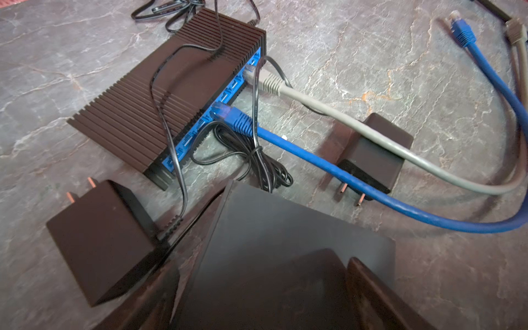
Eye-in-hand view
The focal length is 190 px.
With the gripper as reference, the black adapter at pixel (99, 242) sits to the left.
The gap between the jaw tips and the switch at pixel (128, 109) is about 123 mm.
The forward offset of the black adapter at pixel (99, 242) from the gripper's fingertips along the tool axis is 7 mm.
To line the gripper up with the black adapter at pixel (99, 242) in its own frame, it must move 11 mm up.
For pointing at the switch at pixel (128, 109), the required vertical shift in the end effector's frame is up.
